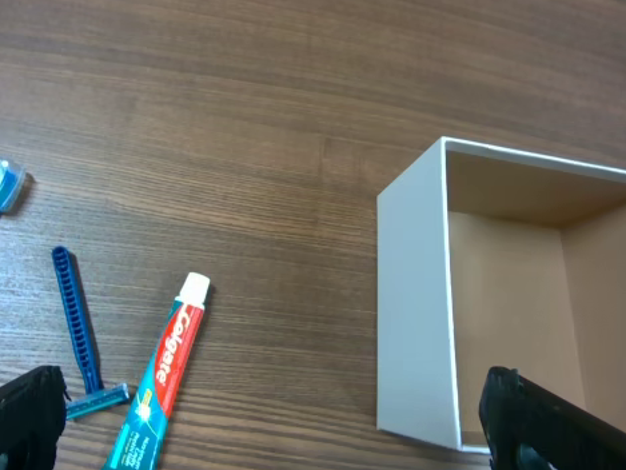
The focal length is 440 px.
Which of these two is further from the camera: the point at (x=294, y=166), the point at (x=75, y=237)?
The point at (x=294, y=166) is the more distant one.

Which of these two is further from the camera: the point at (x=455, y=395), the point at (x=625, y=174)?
The point at (x=625, y=174) is the more distant one.

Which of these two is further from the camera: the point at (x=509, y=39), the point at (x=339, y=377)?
The point at (x=509, y=39) is the more distant one.

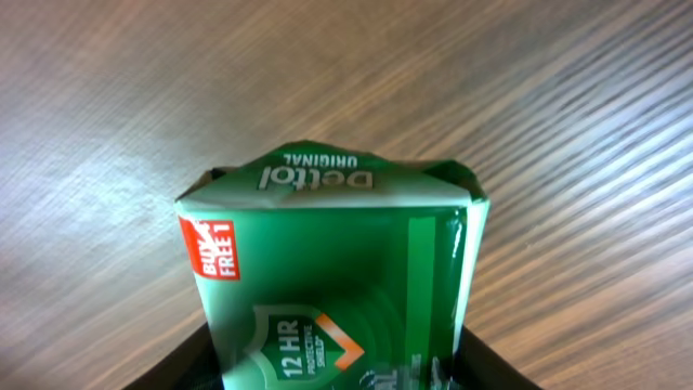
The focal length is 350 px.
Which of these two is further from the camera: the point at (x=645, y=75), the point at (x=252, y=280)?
The point at (x=645, y=75) is the more distant one.

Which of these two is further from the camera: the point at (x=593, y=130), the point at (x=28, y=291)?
The point at (x=28, y=291) is the more distant one.

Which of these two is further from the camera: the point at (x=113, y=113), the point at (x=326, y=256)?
The point at (x=113, y=113) is the more distant one.

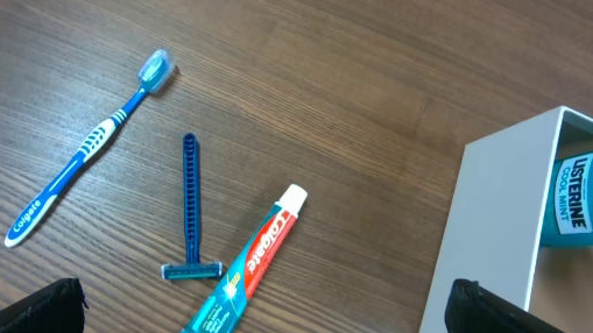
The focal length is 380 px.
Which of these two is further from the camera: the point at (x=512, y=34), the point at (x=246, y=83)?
The point at (x=512, y=34) is the more distant one.

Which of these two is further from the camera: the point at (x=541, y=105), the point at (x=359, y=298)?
The point at (x=541, y=105) is the more distant one.

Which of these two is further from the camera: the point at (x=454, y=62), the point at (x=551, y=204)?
The point at (x=454, y=62) is the more distant one.

